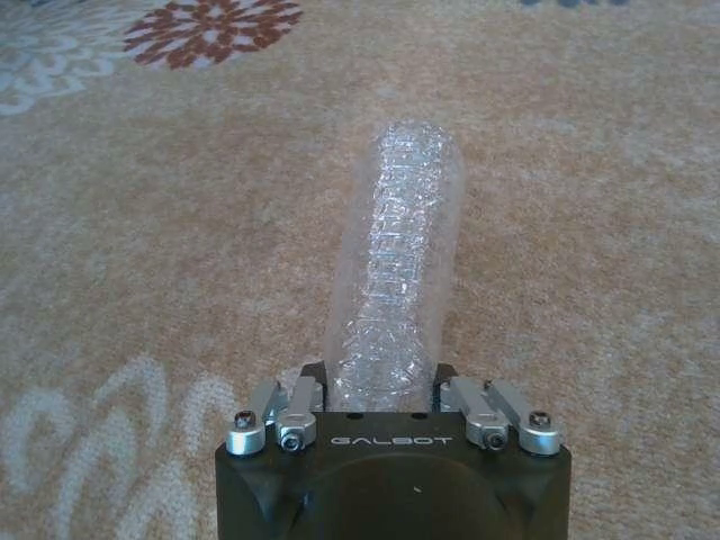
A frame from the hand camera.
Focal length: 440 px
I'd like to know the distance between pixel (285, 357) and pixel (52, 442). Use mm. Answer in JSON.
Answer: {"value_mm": 112}
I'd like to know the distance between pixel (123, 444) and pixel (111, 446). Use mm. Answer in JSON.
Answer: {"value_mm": 5}
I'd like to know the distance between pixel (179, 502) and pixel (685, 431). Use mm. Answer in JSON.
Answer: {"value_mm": 211}
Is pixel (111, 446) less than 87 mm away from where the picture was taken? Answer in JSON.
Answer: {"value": false}
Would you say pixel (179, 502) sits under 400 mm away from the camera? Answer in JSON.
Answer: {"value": true}
